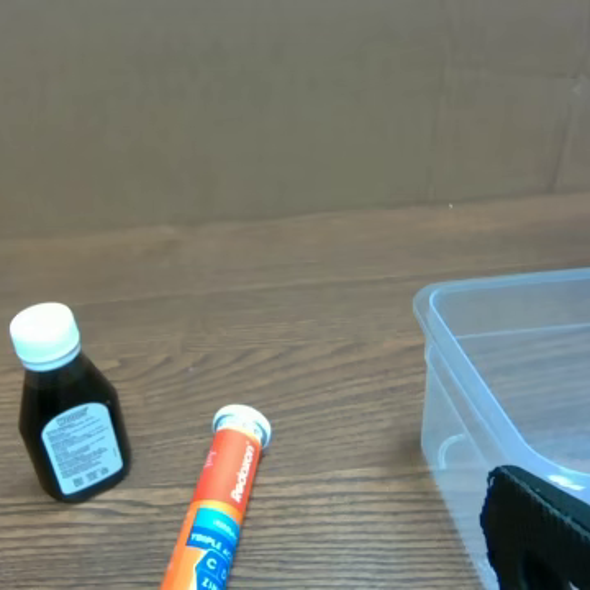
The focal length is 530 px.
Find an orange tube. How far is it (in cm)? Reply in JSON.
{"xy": [210, 535], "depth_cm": 24.0}
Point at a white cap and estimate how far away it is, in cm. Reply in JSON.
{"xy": [46, 335], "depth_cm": 25.2}
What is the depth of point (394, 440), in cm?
31.5
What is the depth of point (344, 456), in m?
0.308
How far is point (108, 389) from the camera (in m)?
0.284
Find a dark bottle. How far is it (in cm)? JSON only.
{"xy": [71, 420], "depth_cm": 26.7}
